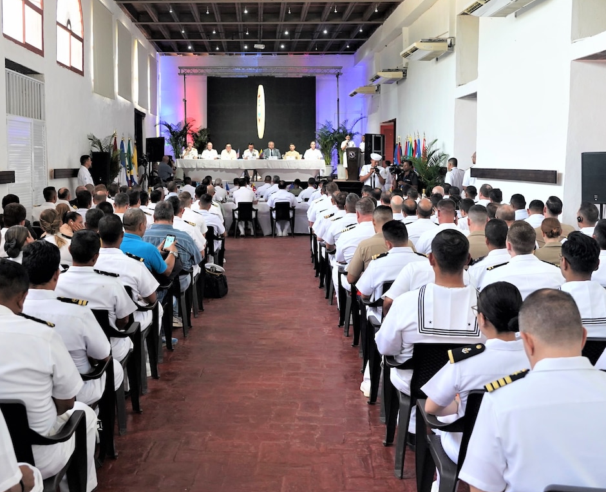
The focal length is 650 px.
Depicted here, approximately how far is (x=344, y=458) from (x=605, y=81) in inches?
238

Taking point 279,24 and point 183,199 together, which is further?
point 279,24

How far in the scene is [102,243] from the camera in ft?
13.9

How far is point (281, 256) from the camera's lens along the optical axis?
10.5m

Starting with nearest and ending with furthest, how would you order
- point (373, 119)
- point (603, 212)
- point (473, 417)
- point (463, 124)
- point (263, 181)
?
point (473, 417) → point (603, 212) → point (463, 124) → point (263, 181) → point (373, 119)

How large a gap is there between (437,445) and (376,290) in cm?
169

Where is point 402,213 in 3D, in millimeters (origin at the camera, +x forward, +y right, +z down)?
(6809, 1029, -341)

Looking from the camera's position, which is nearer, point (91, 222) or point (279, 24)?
point (91, 222)

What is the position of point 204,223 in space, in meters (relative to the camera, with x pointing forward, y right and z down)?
(7.29, -1.12, -0.25)

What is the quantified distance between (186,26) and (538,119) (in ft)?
39.0

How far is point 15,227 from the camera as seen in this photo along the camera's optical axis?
389 cm

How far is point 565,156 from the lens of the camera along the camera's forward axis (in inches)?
302

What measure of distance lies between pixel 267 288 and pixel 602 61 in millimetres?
4660

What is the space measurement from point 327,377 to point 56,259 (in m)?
2.39

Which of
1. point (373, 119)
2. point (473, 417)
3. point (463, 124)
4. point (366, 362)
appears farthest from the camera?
point (373, 119)

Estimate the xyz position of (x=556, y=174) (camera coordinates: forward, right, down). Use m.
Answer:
(7.88, 3.01, -0.86)

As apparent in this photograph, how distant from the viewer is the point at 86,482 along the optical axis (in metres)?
2.65

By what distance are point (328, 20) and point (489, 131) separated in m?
7.84

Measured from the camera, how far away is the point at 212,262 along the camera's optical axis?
8460mm

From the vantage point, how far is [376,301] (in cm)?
410

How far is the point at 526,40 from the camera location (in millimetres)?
8727

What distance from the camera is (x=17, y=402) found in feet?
6.86
